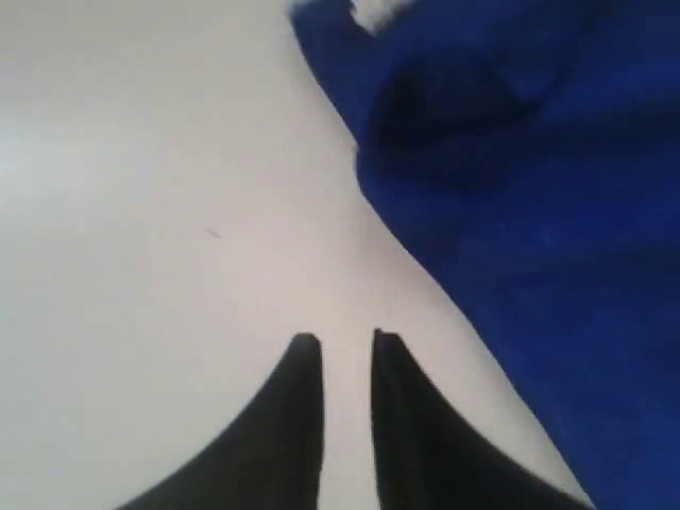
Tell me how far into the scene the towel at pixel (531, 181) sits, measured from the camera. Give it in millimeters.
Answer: 202 mm
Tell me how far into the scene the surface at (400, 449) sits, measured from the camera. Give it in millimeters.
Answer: 73 mm
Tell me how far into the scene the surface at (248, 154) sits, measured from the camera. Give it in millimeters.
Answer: 228 mm
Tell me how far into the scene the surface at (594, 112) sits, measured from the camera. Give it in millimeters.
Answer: 193 mm
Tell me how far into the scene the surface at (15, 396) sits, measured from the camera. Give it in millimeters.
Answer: 267 mm
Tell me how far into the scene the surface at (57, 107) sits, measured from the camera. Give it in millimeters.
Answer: 243 mm
